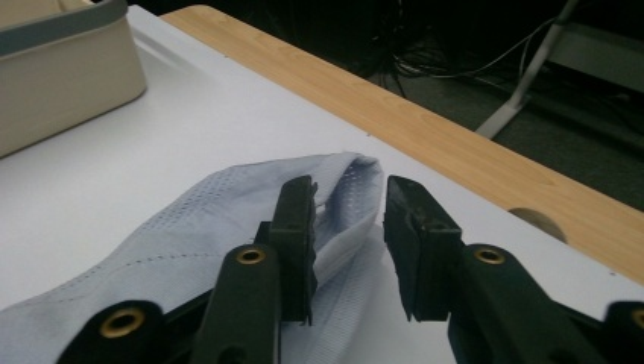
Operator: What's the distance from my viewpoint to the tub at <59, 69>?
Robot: The camera is 25.3 cm from the tub at <59, 69>.
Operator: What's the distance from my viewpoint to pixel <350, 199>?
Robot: The camera is 15.9 cm from pixel <350, 199>.
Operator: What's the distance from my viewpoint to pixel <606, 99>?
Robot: The camera is 158.9 cm from pixel <606, 99>.
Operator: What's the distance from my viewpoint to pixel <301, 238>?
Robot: The camera is 7.3 cm from pixel <301, 238>.
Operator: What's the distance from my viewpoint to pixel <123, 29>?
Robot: The camera is 27.3 cm from pixel <123, 29>.
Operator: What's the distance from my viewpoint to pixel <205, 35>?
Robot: The camera is 45.1 cm from pixel <205, 35>.
